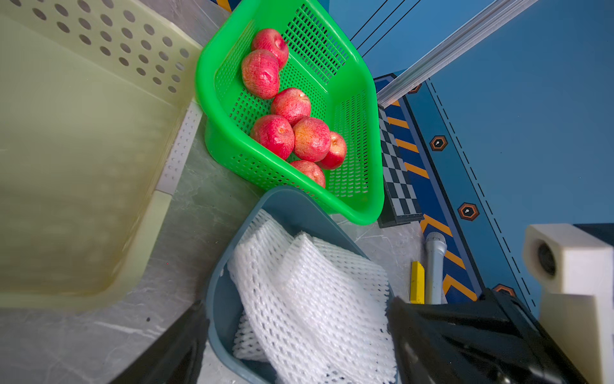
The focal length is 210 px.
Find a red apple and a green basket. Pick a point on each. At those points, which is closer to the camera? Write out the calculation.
Red apple: at (259, 64), depth ~ 30.0 cm
Green basket: at (325, 68), depth ~ 47.1 cm
Depths: 30.0 < 47.1
Closer: red apple
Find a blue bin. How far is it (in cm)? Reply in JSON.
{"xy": [293, 208], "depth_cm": 25.9}
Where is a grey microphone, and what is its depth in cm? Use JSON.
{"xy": [436, 245], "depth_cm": 53.5}
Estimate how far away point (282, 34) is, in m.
0.427
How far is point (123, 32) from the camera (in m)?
0.191
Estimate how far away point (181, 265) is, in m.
0.204
